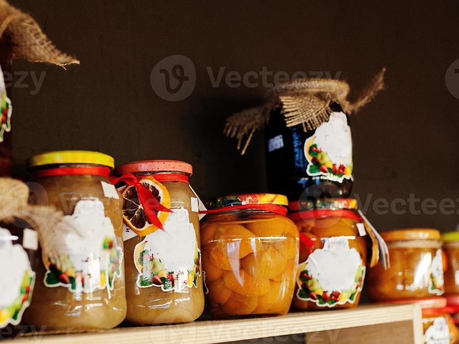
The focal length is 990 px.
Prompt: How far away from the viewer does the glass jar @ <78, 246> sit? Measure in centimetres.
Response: About 77.9 cm from the camera.

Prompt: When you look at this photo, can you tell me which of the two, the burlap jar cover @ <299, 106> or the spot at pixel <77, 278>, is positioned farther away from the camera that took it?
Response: My answer is the burlap jar cover @ <299, 106>.

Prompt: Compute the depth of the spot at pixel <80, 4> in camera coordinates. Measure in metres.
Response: 0.982 m.

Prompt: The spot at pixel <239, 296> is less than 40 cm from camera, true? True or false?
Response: False

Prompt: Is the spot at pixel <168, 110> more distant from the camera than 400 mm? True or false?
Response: True

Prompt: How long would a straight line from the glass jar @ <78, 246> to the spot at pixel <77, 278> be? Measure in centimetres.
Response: Approximately 2.5 cm.

